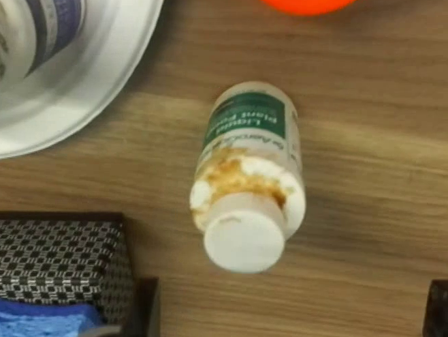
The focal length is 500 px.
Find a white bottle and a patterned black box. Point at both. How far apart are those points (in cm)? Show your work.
White bottle: pixel (248, 201), depth ~ 16.2 cm
Patterned black box: pixel (30, 257), depth ~ 24.7 cm
Gap across the image ~ 10.2 cm
Depth gap = 24.7 - 16.2 = 8.5 cm
Total distance = sqrt(gap across the image**2 + depth gap**2) = sqrt(10.2**2 + 8.5**2) = 13.3 cm
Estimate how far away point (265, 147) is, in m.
0.18
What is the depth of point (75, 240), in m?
0.26
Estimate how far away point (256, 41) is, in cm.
21.8
